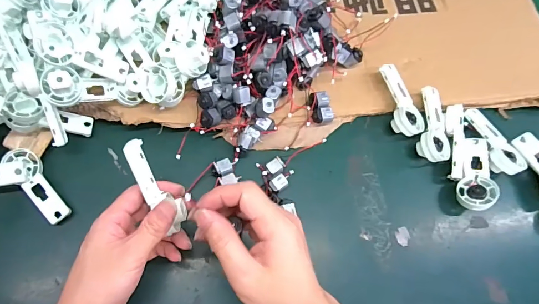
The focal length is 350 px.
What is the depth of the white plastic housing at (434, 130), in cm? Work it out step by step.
Opposite edges: (423, 88), (436, 162)
Actual size ≈ 9.5 cm
Apparent size = √((436 − 423)² + (162 − 88)²) = 75 px
Distance from the camera = focal length × actual size ÷ apparent size = 350 × 9.5 ÷ 75 = 44.3 cm
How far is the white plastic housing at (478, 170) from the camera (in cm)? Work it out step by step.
Opposite edges: (478, 138), (477, 211)
Actual size ≈ 8.8 cm
Apparent size = √((478 − 477)² + (211 − 138)²) = 73 px
Distance from the camera = focal length × actual size ÷ apparent size = 350 × 8.8 ÷ 73 = 42.2 cm
